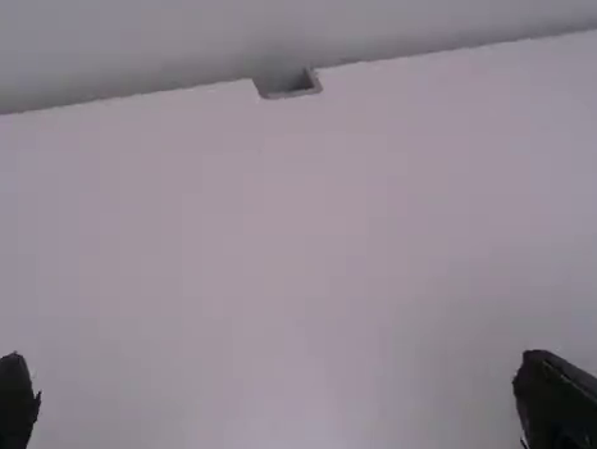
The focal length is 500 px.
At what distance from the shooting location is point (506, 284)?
434 mm

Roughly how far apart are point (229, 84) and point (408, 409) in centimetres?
32.6

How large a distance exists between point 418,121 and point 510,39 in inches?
9.36

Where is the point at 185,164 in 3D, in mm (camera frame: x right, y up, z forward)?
(-97, 51, 423)

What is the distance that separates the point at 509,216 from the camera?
1.546 feet

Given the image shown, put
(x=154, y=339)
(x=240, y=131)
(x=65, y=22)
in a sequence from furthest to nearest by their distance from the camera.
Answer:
(x=240, y=131), (x=65, y=22), (x=154, y=339)

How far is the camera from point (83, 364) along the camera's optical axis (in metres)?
0.331

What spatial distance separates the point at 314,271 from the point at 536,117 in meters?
0.323

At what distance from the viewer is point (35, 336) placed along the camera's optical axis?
0.332 metres

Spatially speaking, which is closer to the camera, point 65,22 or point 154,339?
point 154,339

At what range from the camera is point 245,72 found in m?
0.506

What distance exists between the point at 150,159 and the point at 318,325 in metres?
0.195

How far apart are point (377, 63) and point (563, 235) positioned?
0.827 feet

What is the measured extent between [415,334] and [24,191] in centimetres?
32.4

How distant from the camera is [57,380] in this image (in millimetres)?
323

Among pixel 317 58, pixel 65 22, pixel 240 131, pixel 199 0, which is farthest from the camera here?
pixel 317 58

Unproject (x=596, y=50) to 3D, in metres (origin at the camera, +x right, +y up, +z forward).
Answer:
(0.375, 0.219, 0.632)

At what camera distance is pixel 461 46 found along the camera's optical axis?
61.0cm

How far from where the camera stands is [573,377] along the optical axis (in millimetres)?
82

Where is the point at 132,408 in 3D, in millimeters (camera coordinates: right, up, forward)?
(-108, -120, 326)

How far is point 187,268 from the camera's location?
1.243 feet

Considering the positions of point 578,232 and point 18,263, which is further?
point 578,232

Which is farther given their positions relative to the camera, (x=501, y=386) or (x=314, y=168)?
(x=314, y=168)
